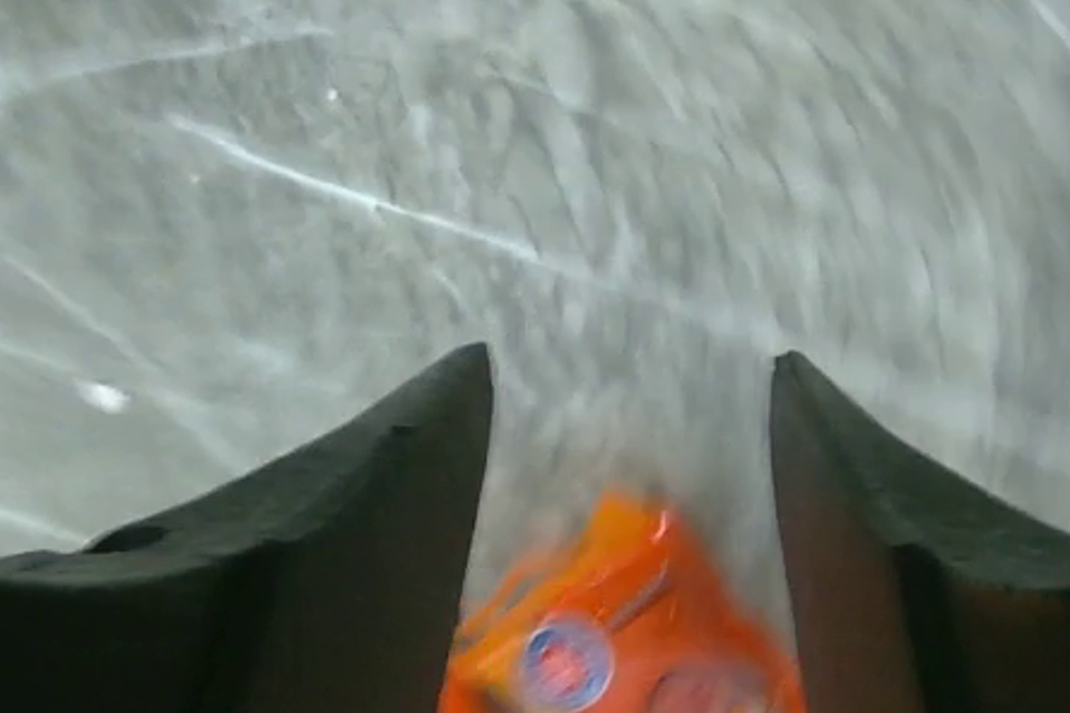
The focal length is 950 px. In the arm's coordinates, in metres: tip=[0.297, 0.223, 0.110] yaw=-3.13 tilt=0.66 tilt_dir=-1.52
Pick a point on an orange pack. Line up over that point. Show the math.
Orange pack: at (618, 658)
Going straight down, the gripper lands at: (652, 244)
Error right in the picture ≈ -0.008 m
Error up in the picture ≈ -0.107 m
Picture right, in the arm's axes = (cos(yaw), sin(yaw)) = (cos(-3.13), sin(-3.13)) = (-1.000, -0.012)
Picture up, in the arm's axes = (-sin(yaw), cos(yaw)) = (0.012, -1.000)
Move = error right * picture right + error up * picture up = -0.008 * (-1.000, -0.012) + (-0.107) * (0.012, -1.000) = (0.007, 0.107) m
New position = tip + move = (0.297, 0.223) + (0.007, 0.107) = (0.304, 0.330) m
Distance to move = sqrt(0.007^2 + 0.107^2) = 0.107 m
Already lined up (within 0.02 m)? 0.107 >= 0.02, so no
